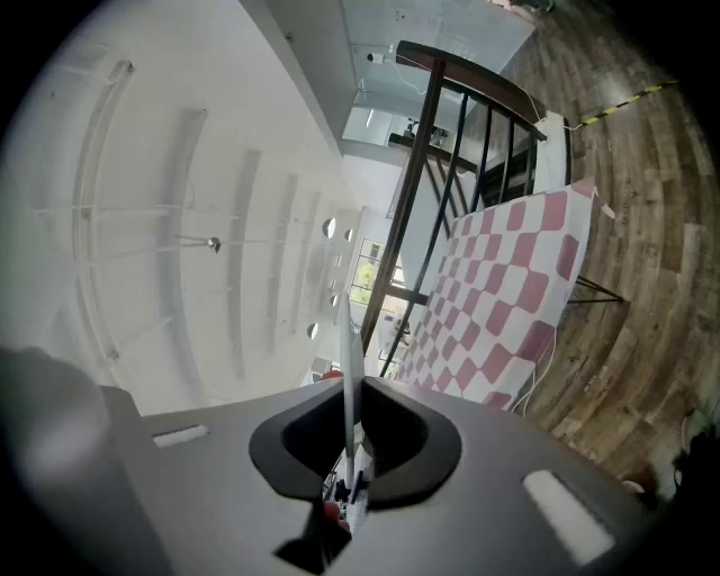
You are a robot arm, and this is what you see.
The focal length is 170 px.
* **pixel column 231, row 264 z distance from camera:** 2.87 metres.
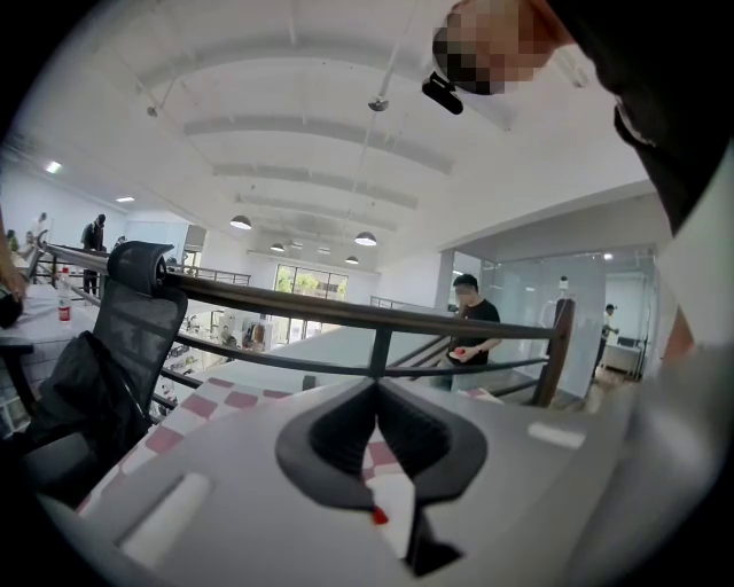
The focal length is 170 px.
* **pixel column 420, row 351 z distance from camera:** 2.30 metres.
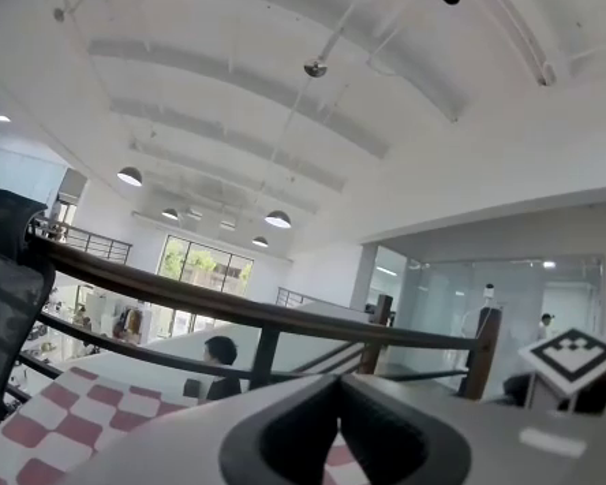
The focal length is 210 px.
* **pixel column 381, row 287 z distance from camera:** 3.98 metres.
